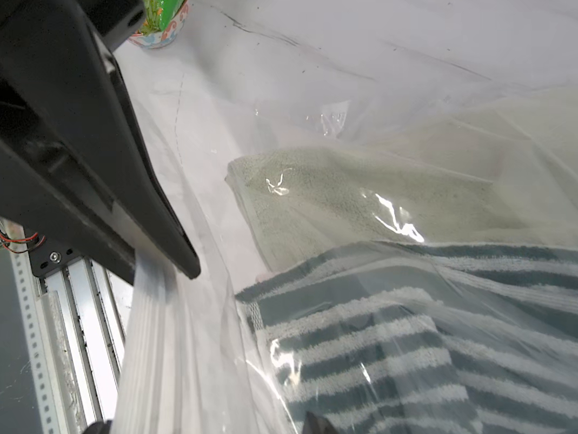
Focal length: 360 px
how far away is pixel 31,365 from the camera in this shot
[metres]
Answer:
approx. 0.329 m
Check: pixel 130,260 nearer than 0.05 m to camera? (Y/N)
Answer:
N
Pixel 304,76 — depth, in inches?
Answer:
approx. 18.1 in
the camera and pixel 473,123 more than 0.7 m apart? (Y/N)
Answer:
N
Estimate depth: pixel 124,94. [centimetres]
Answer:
approx. 9.4 cm
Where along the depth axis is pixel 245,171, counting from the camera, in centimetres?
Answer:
approx. 41.2 cm
